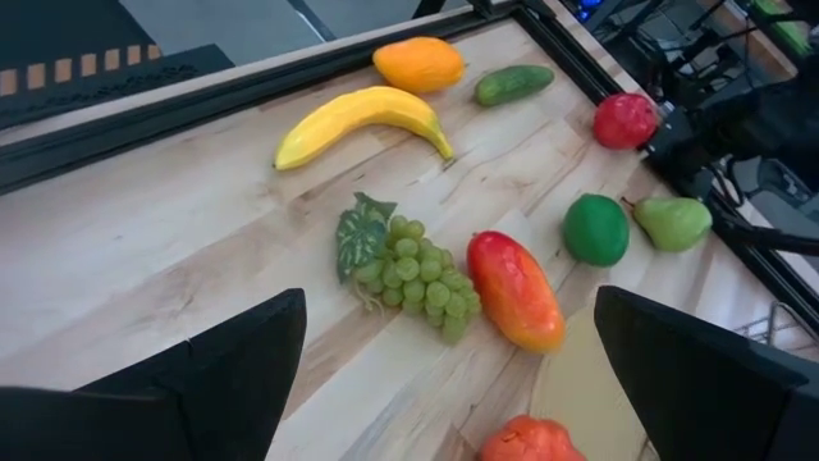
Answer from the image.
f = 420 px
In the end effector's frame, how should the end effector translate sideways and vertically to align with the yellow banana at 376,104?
Go 4.7 cm left and 3.7 cm up.
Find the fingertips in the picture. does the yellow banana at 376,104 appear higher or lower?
The yellow banana at 376,104 is higher in the picture.
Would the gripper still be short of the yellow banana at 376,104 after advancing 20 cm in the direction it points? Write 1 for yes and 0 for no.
1
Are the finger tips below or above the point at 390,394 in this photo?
In the photo, the finger tips are above the point at 390,394.
